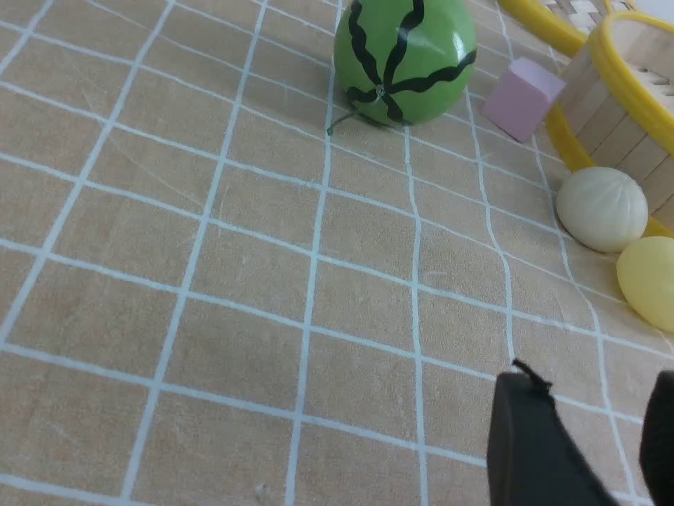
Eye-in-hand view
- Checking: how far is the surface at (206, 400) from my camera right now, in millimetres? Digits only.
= 206
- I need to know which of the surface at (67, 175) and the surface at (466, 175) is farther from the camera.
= surface at (466, 175)
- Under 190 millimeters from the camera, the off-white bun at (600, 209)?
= No.
